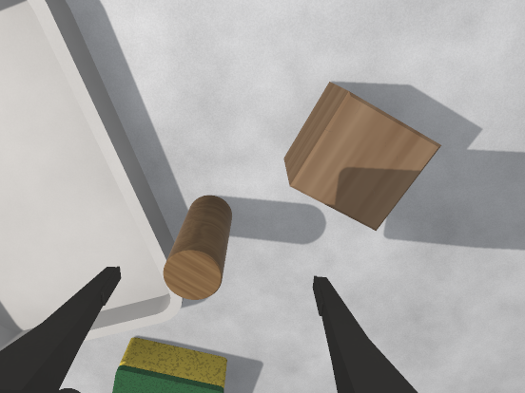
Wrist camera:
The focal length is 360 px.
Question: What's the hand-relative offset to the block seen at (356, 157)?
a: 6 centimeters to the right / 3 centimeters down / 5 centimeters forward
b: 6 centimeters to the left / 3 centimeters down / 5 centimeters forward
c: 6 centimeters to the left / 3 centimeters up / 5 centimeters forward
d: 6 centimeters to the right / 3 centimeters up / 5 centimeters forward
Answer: d

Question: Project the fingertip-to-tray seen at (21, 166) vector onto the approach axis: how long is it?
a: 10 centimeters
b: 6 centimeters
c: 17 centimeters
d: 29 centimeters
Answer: a

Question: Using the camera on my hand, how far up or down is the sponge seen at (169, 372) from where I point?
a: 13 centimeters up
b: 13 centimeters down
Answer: b

